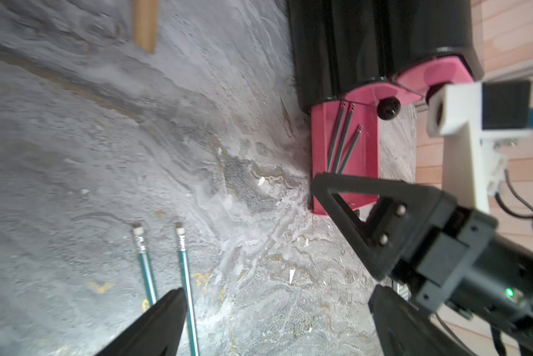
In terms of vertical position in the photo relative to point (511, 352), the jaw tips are further up.
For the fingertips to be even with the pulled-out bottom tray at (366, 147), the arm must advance 0.300 meters.
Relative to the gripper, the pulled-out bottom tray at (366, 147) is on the right.
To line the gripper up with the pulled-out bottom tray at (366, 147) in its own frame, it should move 0.165 meters right and 0.029 meters down.
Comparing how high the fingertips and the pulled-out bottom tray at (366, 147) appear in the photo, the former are lower.
